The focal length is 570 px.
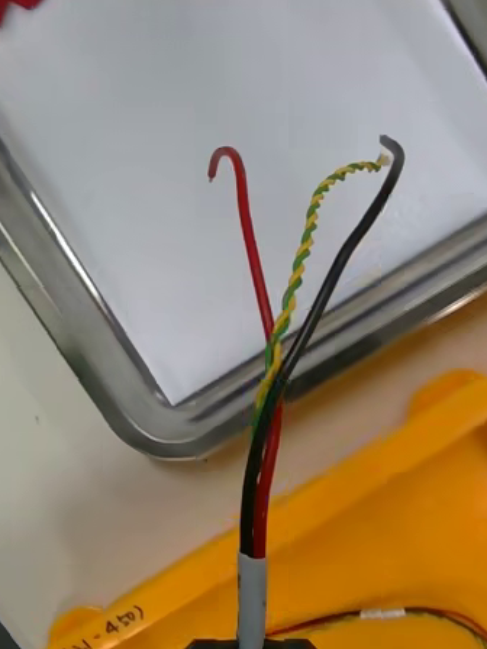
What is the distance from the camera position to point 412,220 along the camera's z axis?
0.279 meters

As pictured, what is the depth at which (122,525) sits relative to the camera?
1.033 ft

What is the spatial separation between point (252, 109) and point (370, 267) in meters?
0.095

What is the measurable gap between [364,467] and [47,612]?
0.736 ft

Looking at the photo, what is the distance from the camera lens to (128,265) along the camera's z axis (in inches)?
11.83

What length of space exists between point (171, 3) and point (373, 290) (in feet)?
0.550

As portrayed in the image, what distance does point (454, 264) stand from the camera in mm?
265

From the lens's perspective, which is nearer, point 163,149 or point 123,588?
point 163,149

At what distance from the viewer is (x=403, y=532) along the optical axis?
292 millimetres

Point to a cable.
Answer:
(271, 409)

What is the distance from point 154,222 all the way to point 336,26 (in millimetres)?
125

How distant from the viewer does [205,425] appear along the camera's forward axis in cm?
27.9

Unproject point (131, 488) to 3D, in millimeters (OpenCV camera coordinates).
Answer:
(-63, 92, 312)

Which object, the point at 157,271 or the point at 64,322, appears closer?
the point at 64,322

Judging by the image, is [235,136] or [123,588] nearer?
[235,136]

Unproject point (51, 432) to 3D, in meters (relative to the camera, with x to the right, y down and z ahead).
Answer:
(-0.107, 0.061, 0.316)

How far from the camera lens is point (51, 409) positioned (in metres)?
0.315

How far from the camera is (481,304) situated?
281 millimetres
